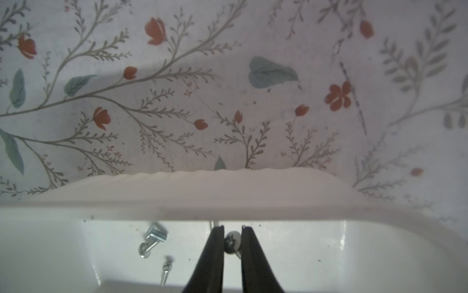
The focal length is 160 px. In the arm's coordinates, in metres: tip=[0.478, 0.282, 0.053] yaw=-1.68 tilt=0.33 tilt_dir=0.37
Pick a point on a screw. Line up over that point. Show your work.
Screw: at (232, 242)
Spot straight below the gripper: (233, 237)
Error right in the image ≈ 0.000 m
Error up in the image ≈ -0.003 m
Image right, in the arm's axes = (cos(yaw), sin(yaw)) = (cos(-1.68), sin(-1.68)) = (-0.109, -0.994)
Image up, in the arm's axes = (-sin(yaw), cos(yaw)) = (0.994, -0.109)
Move = error right * image right + error up * image up = 0.000 * (-0.109, -0.994) + (-0.003) * (0.994, -0.109) = (-0.003, 0.000) m
New position = tip + move = (0.478, 0.282) + (-0.003, 0.000) = (0.475, 0.282) m
Distance to move = sqrt((-0.003)^2 + 0.000^2) = 0.003 m
Lined up before the move (within 0.02 m)? 0.003 < 0.02, so yes
